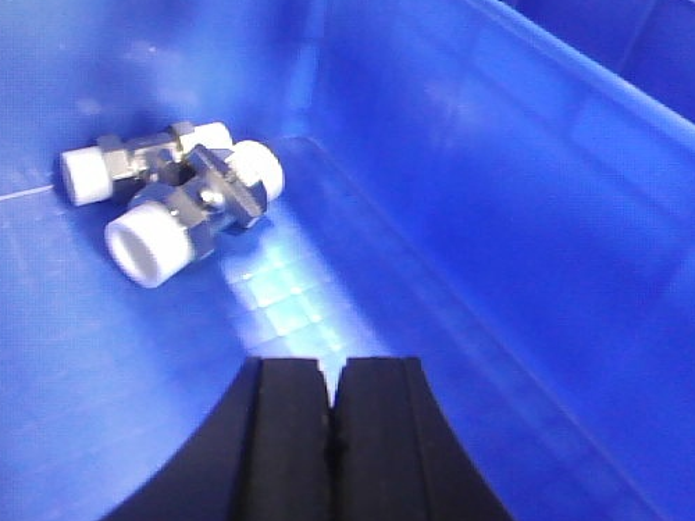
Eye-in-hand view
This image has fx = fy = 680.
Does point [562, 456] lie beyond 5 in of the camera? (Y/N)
Y
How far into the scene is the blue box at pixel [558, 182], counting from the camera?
12.2 in
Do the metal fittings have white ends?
Yes, they do.
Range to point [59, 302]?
13.1 in
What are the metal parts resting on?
The bottom of a blue bin
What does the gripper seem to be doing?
Picking parts from a container
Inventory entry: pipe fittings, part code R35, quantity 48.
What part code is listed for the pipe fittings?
R35
